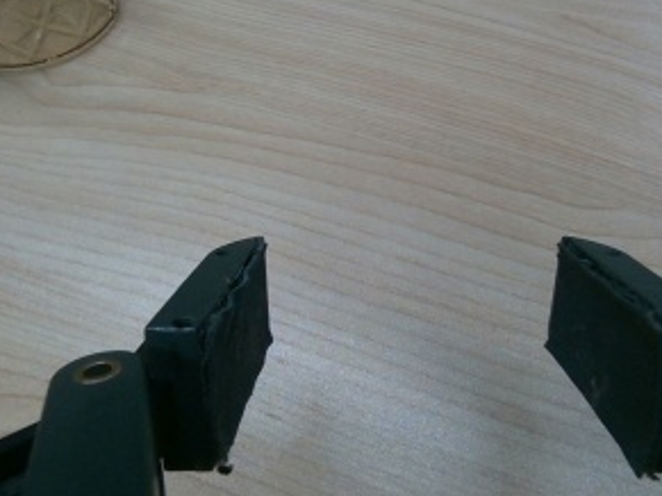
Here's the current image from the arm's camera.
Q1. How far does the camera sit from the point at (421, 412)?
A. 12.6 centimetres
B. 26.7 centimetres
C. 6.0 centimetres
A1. A.

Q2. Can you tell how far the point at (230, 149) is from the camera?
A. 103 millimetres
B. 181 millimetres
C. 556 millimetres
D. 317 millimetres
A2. B.

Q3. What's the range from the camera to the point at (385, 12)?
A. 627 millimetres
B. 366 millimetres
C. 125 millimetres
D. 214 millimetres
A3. D.

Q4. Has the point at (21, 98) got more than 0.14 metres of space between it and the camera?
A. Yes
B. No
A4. A.

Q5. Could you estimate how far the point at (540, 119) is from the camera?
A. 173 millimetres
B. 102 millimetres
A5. A.

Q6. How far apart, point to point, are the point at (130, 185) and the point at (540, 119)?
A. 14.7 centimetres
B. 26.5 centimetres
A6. A.

